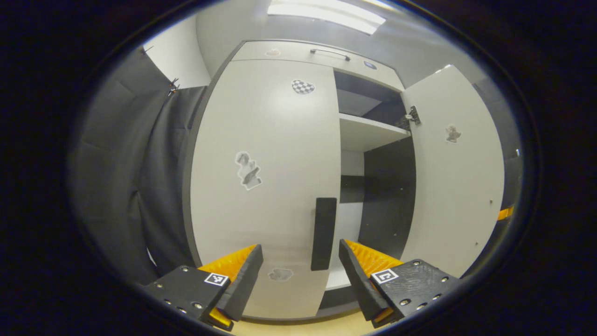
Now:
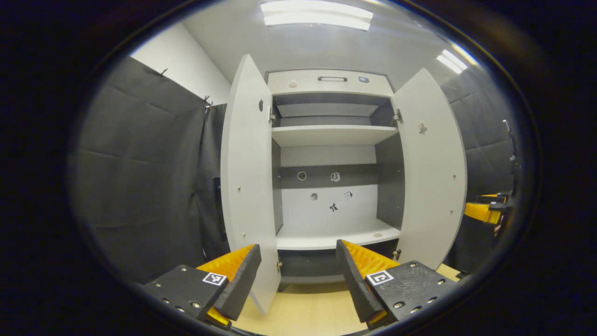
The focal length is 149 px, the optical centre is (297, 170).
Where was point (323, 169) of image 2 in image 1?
hidden
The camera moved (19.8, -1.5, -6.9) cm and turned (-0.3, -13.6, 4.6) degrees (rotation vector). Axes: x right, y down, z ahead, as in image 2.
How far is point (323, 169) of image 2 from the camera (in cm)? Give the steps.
In image 1: hidden, so can't triangulate
Depth ≈ 62.2 cm
